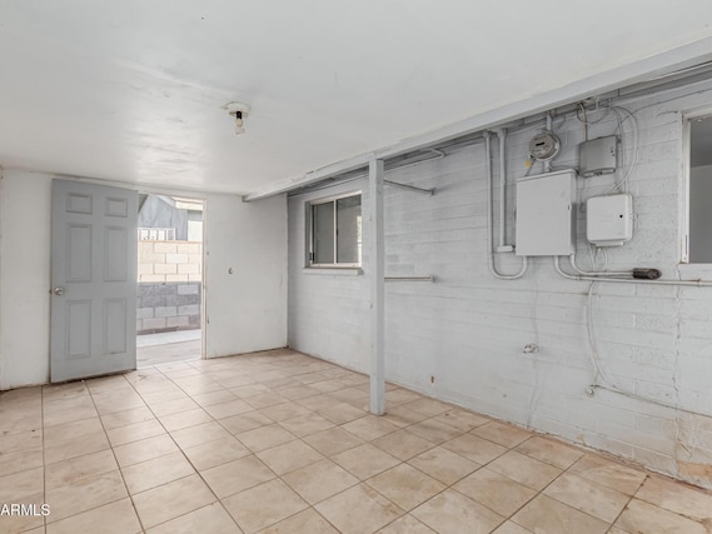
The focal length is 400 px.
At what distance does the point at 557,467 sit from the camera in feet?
8.30

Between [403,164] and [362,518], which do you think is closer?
[362,518]

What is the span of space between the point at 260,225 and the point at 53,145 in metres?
2.83

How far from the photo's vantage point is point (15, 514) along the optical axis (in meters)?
2.12

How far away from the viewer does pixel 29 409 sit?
361 cm

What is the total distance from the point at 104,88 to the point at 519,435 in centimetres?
357

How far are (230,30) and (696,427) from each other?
322 centimetres

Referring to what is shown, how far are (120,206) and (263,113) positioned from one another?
3.06 metres

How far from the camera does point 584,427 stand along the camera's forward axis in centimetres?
275

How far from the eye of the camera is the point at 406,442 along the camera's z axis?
2929mm

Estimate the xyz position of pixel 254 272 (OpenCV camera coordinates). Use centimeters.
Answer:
(-149, 7, 588)

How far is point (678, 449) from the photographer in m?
2.34

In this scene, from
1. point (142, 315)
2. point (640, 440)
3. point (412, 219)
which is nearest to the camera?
point (640, 440)

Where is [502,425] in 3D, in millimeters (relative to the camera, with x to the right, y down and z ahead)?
(1175, 1274, 3177)

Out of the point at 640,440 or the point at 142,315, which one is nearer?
the point at 640,440

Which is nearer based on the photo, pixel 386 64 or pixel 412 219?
pixel 386 64

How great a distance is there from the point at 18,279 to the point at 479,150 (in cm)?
484

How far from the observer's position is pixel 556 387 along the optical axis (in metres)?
2.90

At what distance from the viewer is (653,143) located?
2.40 meters

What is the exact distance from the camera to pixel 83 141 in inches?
129

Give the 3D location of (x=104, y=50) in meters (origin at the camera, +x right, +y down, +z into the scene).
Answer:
(-1.16, -1.00, 1.86)

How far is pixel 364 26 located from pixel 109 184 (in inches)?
169

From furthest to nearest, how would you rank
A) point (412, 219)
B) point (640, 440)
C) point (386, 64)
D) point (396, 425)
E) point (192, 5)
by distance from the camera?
point (412, 219) > point (396, 425) > point (640, 440) > point (386, 64) > point (192, 5)
